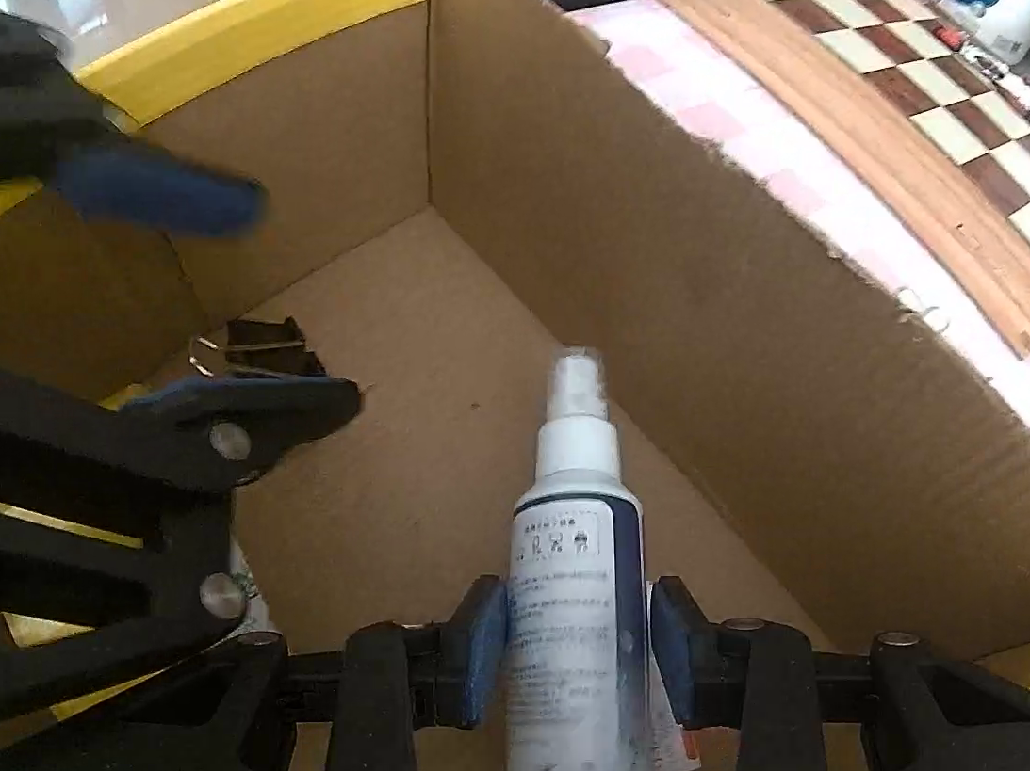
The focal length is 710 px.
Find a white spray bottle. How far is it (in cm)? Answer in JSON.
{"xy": [577, 656], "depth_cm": 12.1}
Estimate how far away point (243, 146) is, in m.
0.172
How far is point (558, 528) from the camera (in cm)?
13.6
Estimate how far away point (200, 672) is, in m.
0.077
